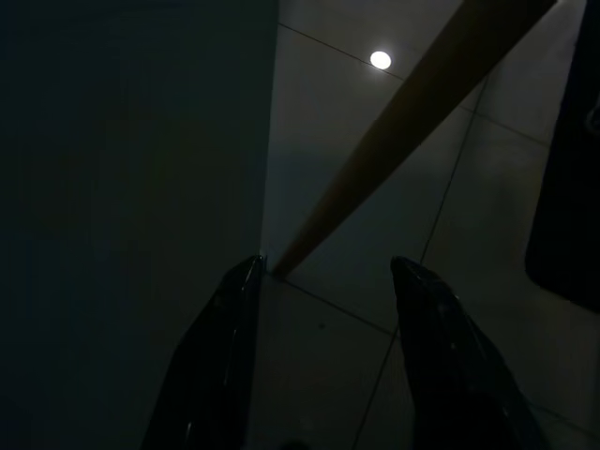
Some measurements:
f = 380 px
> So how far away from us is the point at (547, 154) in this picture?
Approximately 37.2 in.
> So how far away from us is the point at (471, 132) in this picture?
Approximately 36.5 in.
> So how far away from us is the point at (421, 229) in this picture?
Approximately 32.6 in.
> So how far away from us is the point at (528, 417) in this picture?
Approximately 2.5 in.
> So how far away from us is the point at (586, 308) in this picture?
Approximately 32.7 in.
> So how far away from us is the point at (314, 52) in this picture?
Approximately 38.2 in.
